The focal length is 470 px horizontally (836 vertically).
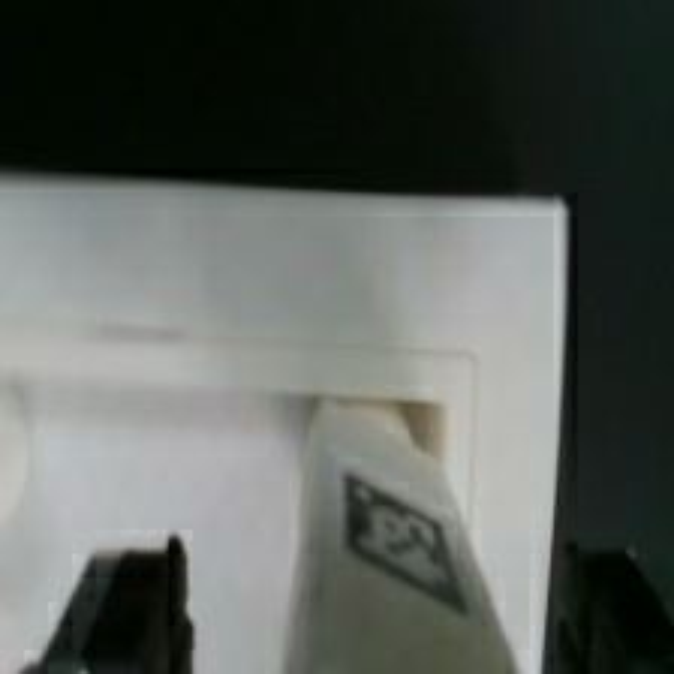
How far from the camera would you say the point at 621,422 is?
146 mm

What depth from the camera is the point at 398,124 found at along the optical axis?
0.14 meters

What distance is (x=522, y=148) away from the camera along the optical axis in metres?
0.14

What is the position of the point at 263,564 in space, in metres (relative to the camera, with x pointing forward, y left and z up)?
(0.149, 0.025, -0.041)

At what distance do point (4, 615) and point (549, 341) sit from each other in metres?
0.17

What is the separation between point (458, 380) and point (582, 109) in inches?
2.42

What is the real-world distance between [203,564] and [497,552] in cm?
8.8

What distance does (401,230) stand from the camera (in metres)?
0.11

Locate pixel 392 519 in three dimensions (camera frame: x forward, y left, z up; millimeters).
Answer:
(85, -9, -19)

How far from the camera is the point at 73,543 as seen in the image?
0.483 feet

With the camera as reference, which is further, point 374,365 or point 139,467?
point 139,467

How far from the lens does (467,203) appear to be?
0.367ft

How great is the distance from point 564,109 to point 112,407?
141mm

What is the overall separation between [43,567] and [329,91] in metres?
0.12

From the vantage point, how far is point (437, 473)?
4.43 inches

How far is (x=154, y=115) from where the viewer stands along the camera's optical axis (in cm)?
13.5

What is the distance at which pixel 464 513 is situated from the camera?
119mm

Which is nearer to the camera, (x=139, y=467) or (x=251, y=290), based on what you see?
(x=251, y=290)

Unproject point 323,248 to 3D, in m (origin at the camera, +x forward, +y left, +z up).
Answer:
(0.113, 0.004, 0.011)

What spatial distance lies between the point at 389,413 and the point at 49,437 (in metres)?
0.10
